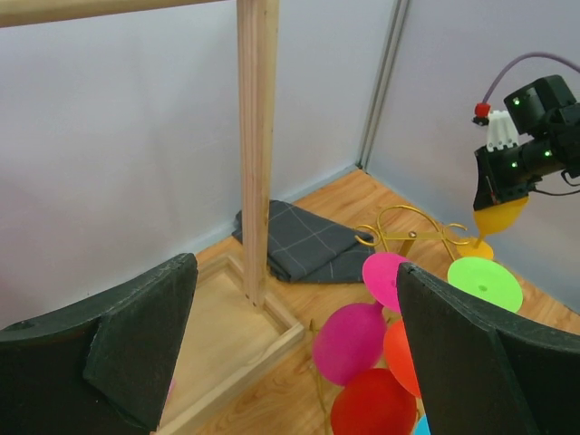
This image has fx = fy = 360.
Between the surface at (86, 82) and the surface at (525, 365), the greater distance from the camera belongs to the surface at (86, 82).
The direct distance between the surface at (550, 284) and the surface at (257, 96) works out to 846 mm.
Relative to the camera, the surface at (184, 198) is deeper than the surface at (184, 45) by 183 mm.
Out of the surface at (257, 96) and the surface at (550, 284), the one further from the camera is the surface at (550, 284).
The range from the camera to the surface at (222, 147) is 722 mm.
